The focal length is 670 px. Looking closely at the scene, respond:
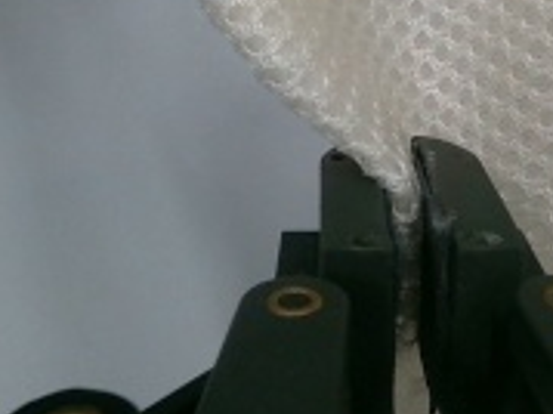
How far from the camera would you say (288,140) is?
0.177 meters

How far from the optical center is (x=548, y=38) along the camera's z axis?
12.4cm

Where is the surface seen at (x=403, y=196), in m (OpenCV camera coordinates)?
(0.018, -0.002, 0.094)

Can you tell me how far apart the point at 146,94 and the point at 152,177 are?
0.093 feet

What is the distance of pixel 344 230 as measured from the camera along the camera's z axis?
83mm

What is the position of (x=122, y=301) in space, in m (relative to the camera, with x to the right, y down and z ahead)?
(-0.036, 0.022, 0.167)

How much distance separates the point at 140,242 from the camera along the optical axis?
0.567 feet

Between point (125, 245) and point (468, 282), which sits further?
point (125, 245)

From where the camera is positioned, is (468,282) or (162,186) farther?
(162,186)

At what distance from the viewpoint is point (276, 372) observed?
6.3 cm

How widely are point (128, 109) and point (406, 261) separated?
12.2 cm

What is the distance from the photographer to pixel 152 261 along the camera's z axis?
169 millimetres

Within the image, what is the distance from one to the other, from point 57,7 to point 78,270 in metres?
0.094

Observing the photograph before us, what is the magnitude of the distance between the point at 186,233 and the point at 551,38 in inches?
3.80

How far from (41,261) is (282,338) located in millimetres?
126

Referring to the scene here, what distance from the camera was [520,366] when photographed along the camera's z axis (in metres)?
0.070

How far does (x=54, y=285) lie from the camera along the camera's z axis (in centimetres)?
17.4

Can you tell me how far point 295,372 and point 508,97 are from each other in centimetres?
8.7

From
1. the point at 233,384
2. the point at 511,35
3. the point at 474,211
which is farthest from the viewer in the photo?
the point at 511,35

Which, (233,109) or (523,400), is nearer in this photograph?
(523,400)

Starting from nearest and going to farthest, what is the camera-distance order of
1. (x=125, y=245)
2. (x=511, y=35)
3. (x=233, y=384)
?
1. (x=233, y=384)
2. (x=511, y=35)
3. (x=125, y=245)

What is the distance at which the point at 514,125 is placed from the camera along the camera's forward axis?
12.8cm

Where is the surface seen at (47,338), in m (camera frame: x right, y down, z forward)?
(-0.053, 0.031, 0.168)
